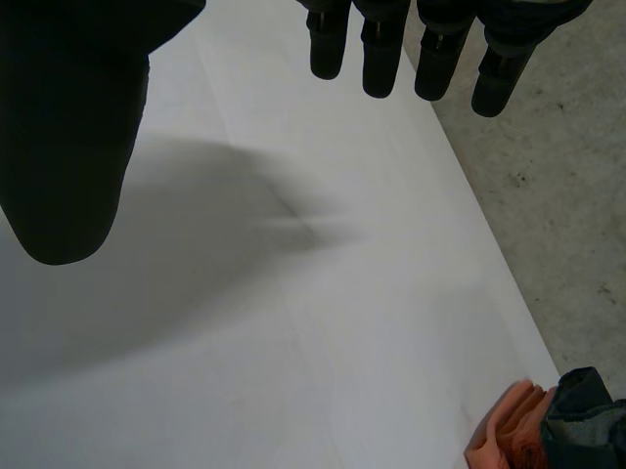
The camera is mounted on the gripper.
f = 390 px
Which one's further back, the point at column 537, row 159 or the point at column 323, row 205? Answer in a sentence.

Checking the point at column 537, row 159 against the point at column 323, row 205, the farther from the camera turns out to be the point at column 537, row 159.

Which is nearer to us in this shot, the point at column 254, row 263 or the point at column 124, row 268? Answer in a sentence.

Of the point at column 124, row 268 and the point at column 254, row 263, the one nearer the lens is the point at column 124, row 268.

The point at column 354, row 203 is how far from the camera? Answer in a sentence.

Looking through the camera, the point at column 354, row 203 is about 31 centimeters away.

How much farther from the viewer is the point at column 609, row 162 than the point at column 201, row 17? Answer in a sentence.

The depth of the point at column 609, row 162 exceeds that of the point at column 201, row 17 by 28 centimeters.

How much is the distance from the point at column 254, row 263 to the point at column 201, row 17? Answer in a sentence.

Taking depth into account, the point at column 254, row 263 and the point at column 201, row 17 are 18 centimeters apart.

